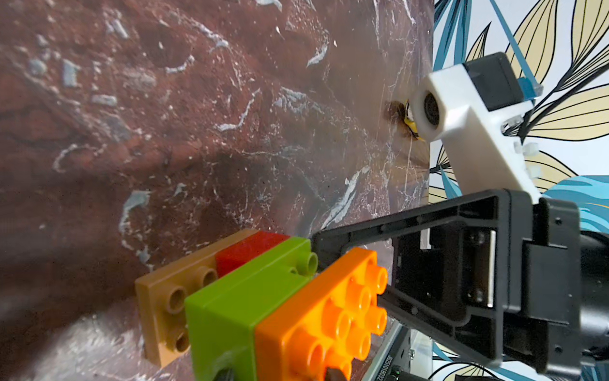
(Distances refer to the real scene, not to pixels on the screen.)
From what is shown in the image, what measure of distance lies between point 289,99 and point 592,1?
1.734ft

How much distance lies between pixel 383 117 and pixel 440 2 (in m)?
0.350

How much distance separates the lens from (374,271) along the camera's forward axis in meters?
0.121

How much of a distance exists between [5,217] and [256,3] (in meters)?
0.141

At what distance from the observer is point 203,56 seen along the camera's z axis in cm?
13.8

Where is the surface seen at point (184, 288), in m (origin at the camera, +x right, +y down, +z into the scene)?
(-0.045, 0.034, 0.116)

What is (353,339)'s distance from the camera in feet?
0.354

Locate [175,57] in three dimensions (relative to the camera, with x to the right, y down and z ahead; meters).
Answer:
(-0.051, -0.049, 0.126)

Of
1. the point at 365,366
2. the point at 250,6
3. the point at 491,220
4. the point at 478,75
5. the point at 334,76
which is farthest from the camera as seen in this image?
the point at 365,366

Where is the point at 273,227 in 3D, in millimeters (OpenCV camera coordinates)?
(-19, 20, 189)

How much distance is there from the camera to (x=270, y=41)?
0.586 feet

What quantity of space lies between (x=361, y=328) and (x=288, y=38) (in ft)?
0.506

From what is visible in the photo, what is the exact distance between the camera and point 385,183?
373 millimetres

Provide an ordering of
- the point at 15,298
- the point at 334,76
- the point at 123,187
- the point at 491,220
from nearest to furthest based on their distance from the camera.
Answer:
1. the point at 15,298
2. the point at 123,187
3. the point at 491,220
4. the point at 334,76

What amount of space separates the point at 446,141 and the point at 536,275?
9.3 cm

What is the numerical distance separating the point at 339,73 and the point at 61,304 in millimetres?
225

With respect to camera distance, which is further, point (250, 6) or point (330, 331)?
point (250, 6)

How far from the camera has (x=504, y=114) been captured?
0.181 meters

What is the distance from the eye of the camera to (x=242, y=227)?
165 millimetres

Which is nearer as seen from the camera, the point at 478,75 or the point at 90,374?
the point at 90,374

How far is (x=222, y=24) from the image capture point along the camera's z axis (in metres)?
0.147

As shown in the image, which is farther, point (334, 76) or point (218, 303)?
point (334, 76)

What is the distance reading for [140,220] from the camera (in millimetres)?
115
